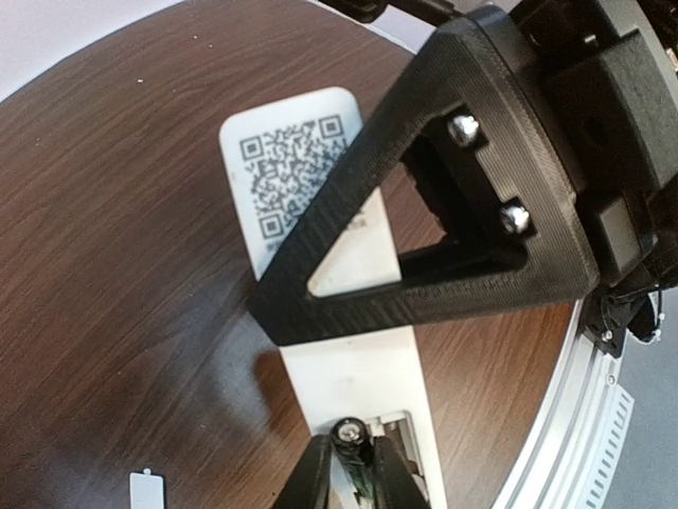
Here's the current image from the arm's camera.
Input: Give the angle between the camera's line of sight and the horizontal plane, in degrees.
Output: About 61°.
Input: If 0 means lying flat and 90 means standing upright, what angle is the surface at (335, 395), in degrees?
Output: About 37°.
